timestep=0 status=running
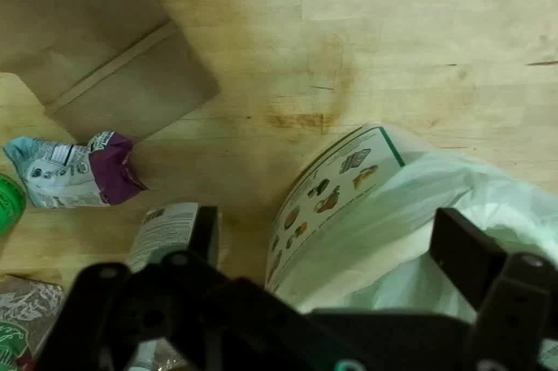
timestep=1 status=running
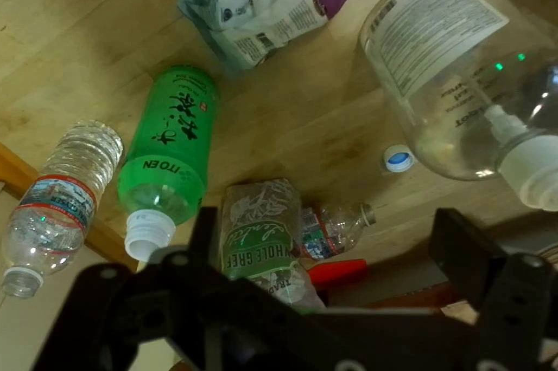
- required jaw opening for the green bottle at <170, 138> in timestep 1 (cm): 6.1
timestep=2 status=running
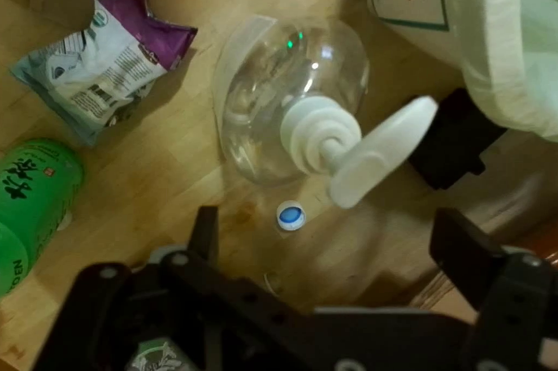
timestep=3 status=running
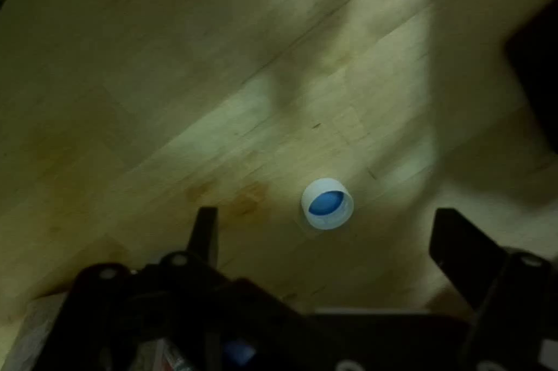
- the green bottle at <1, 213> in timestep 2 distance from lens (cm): 25.1
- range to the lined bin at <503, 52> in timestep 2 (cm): 17.9
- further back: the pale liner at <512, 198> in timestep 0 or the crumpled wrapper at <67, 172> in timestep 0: crumpled wrapper
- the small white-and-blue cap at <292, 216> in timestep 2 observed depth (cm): 43.7
